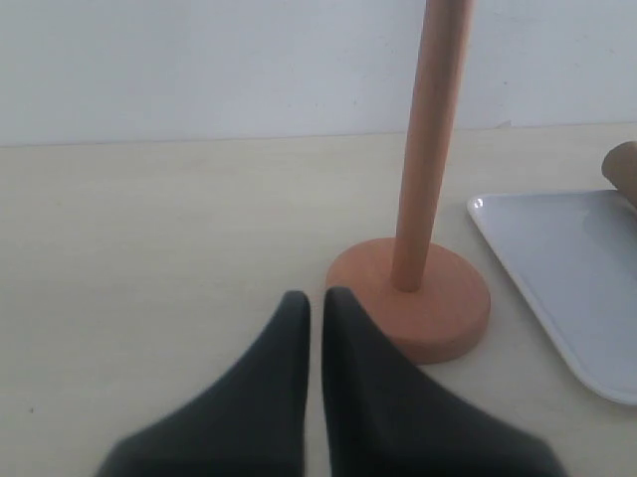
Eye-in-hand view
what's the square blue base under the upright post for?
The base is actually round and reddish-brown, and it supports the post.
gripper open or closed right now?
Closed, or nearly so
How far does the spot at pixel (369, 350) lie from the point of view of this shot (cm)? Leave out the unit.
8.6
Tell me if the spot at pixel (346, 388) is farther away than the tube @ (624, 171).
no
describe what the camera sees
A reddish-brown post on a round base stands on a pale tabletop, with a grey tray holding part of a brown object at right and dark gripper fingers at the bottom.
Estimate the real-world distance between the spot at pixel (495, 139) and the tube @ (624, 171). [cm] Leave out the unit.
19.7
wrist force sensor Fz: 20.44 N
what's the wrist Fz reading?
20.44 N
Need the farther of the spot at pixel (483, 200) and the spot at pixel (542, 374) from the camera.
spot at pixel (483, 200)
